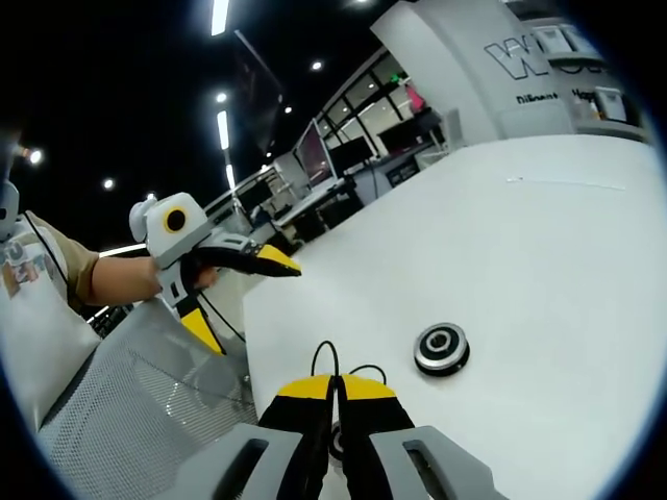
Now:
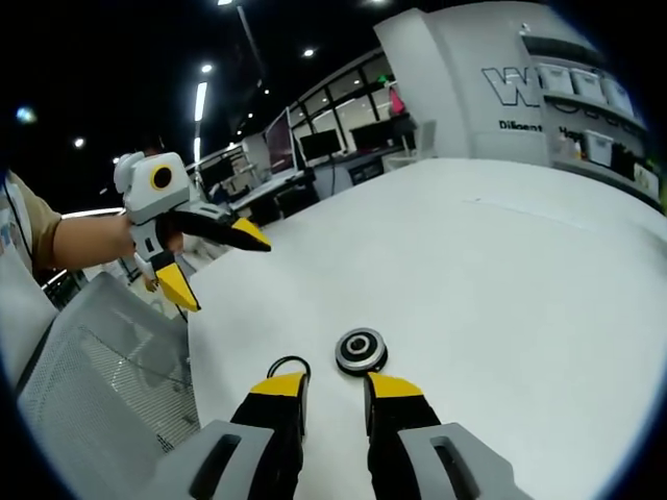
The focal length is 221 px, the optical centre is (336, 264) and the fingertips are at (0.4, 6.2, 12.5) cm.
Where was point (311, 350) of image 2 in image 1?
[383, 354]
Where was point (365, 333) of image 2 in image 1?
[445, 328]
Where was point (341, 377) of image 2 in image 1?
[420, 378]
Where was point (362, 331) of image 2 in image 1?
[442, 326]
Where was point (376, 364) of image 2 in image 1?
[458, 362]
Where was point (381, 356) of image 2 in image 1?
[464, 352]
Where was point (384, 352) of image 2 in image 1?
[466, 347]
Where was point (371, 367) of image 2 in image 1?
[453, 364]
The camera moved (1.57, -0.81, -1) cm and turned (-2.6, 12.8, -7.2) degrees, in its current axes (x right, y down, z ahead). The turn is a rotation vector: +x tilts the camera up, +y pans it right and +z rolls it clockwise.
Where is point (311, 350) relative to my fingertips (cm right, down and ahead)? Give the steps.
In image 1: (383, 354)
Lens distortion: too large to triangulate
Depth ≈ 20.7 cm
Right of the camera ≈ -2.5 cm
Down from the camera ≈ 8.6 cm
Offset = (right, down, depth) - fingertips = (-2.5, 8.6, 20.7) - (0.4, 6.2, 12.5) = (-2.9, 2.4, 8.2) cm
Between the fingers? no
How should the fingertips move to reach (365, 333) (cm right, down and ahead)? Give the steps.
In image 1: (445, 328)
Lens distortion: too large to triangulate
Depth ≈ 18.3 cm
Right of the camera ≈ 2.5 cm
Down from the camera ≈ 6.0 cm
Offset = (right, down, depth) - fingertips = (2.5, 6.0, 18.3) - (0.4, 6.2, 12.5) = (2.1, -0.2, 5.8) cm
Between the fingers? no
